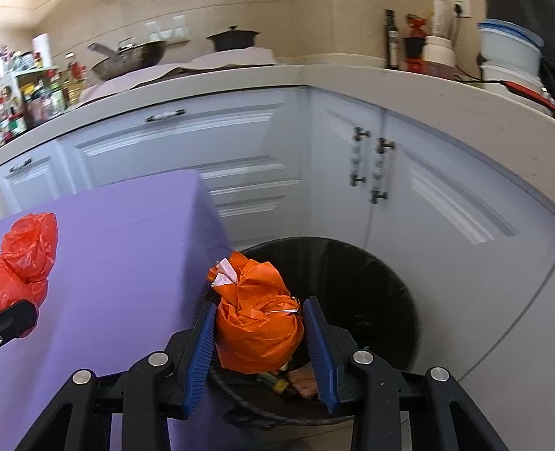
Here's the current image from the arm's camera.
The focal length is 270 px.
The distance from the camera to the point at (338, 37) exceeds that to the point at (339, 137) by 9.1 cm.
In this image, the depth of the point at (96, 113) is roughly 59.5 cm.
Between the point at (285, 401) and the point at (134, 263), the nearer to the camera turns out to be the point at (134, 263).
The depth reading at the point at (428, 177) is 31.8 cm.
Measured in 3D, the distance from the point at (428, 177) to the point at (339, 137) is 31.1 cm.
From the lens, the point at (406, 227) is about 38.8 cm away.
